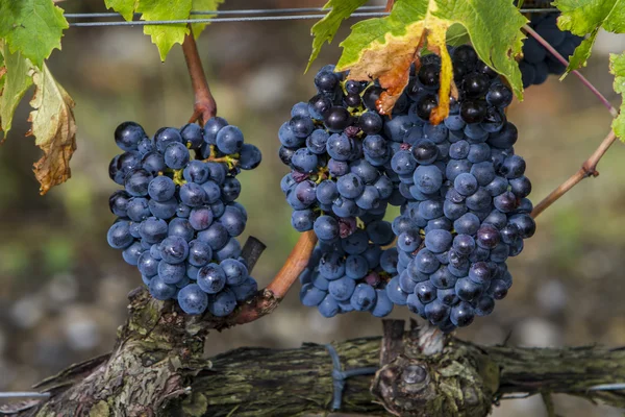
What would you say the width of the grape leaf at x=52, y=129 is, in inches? About 1 inch
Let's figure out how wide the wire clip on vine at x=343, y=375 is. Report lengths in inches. About 1 inch
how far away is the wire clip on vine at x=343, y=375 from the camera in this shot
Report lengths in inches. About 25 inches
